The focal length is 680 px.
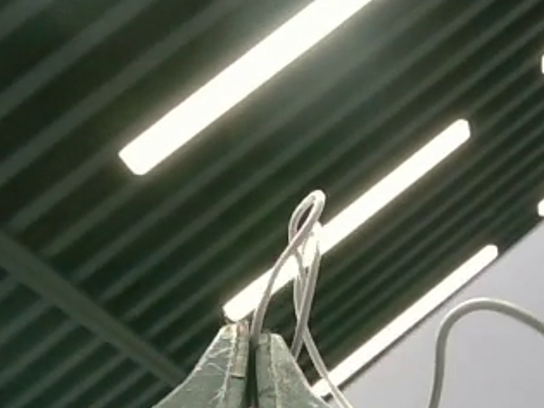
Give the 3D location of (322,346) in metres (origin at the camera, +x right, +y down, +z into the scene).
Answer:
(0.185, 0.528, 2.482)

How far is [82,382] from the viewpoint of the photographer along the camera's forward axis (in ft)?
6.356

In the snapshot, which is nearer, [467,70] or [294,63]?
[294,63]

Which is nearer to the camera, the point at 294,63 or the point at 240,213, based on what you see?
the point at 294,63

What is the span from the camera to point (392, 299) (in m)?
2.555

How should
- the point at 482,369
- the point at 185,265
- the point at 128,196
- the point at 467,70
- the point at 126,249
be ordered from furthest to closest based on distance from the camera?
the point at 467,70
the point at 185,265
the point at 126,249
the point at 128,196
the point at 482,369

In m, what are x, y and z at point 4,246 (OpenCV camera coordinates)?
(-0.595, 0.094, 1.489)

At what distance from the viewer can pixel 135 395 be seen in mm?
2084

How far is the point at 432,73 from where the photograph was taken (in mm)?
1981

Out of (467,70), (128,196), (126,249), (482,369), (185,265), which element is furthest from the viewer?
(467,70)

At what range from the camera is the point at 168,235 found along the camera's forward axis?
1826 millimetres

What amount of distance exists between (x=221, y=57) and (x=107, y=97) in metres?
0.295

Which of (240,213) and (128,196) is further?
(240,213)

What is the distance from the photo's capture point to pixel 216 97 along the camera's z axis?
1.647 m

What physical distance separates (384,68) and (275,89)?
1.096 ft

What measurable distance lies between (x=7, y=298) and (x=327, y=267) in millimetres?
1030

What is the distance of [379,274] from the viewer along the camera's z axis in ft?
7.916

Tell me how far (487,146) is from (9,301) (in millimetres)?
1598

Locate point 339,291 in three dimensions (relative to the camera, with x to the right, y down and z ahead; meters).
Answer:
(0.233, 0.305, 2.349)

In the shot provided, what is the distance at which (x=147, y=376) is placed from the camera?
81.31 inches

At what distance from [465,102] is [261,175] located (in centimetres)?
73.6

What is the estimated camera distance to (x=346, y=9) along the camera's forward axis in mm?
1706

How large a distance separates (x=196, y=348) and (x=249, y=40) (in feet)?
3.295
